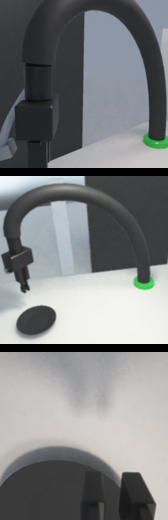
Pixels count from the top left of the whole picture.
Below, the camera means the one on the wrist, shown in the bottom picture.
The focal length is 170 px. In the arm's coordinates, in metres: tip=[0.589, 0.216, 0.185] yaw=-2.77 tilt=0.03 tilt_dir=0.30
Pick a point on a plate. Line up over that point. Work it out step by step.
Plate: at (50, 494)
Spot straight below the gripper: (105, 438)
Error right in the image ≈ -0.058 m
Error up in the image ≈ -0.066 m
Image right, in the arm's axes = (cos(yaw), sin(yaw)) = (cos(-2.77), sin(-2.77)) = (-0.932, -0.363)
Image up, in the arm's axes = (-sin(yaw), cos(yaw)) = (0.363, -0.932)
Move = error right * image right + error up * image up = -0.058 * (-0.932, -0.363) + (-0.066) * (0.363, -0.932) = (0.030, 0.083) m
New position = tip + move = (0.589, 0.216) + (0.030, 0.083) = (0.619, 0.299) m
Distance to move = sqrt(0.030^2 + 0.083^2) = 0.088 m
Already lined up (within 0.02 m)? 0.088 >= 0.02, so no
